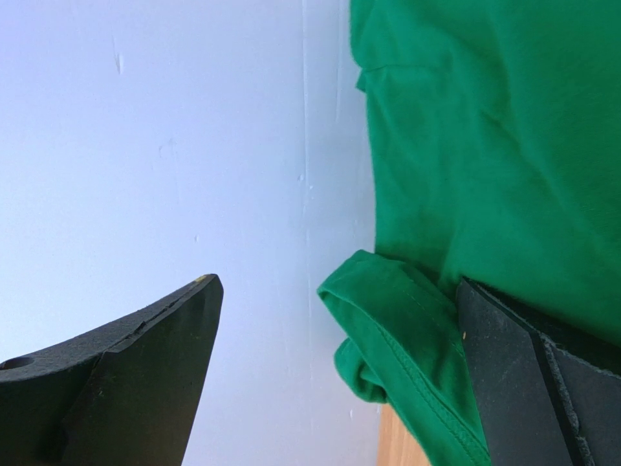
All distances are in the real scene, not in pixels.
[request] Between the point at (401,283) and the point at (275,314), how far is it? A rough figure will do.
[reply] 5 inches
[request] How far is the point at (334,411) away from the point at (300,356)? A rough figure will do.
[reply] 2 inches
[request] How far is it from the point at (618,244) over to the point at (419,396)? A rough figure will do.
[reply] 4 inches
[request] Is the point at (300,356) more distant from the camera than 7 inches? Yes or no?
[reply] yes
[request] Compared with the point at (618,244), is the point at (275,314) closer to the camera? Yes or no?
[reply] no
